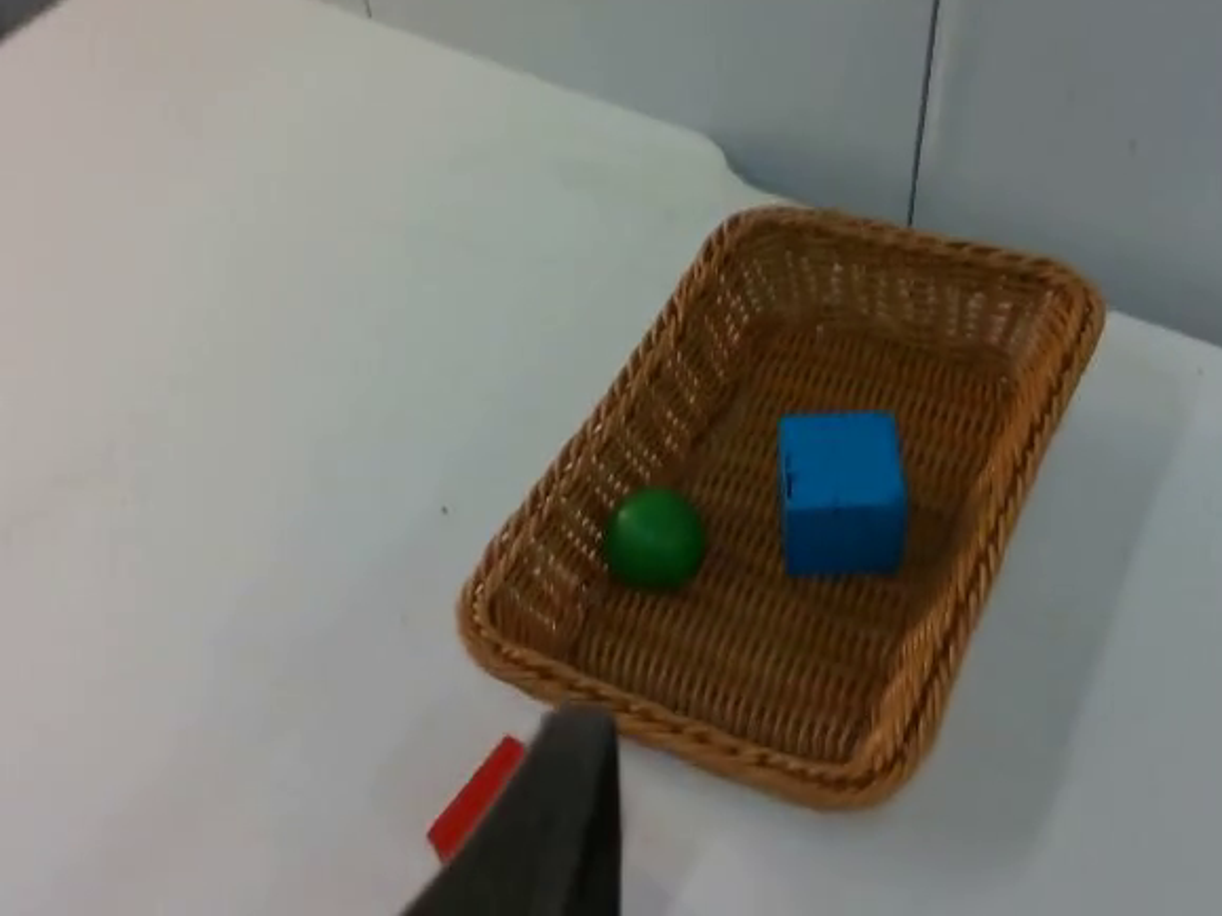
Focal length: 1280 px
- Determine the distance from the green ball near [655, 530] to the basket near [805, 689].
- 3.5 in
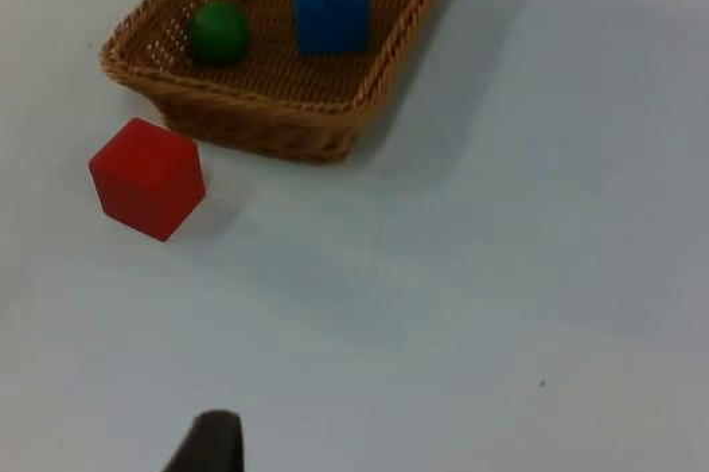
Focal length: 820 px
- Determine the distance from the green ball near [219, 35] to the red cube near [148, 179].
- 5.8 in
